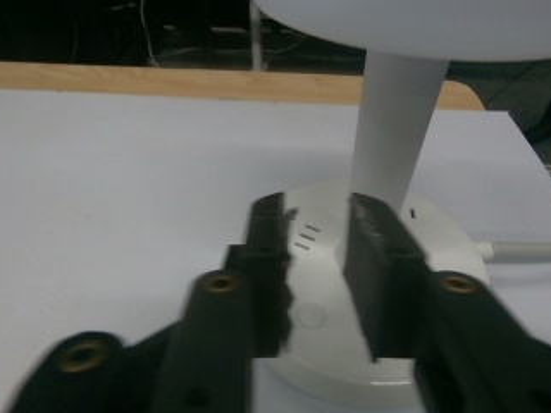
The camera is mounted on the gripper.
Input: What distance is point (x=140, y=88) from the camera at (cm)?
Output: 38.6 centimeters
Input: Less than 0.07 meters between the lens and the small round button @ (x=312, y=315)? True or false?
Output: false
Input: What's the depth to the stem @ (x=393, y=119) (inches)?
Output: 4.5 inches
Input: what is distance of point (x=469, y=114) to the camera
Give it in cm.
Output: 31.4 centimeters
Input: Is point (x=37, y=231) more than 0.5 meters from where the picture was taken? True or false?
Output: false
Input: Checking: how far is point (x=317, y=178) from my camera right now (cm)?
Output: 26.2 centimeters
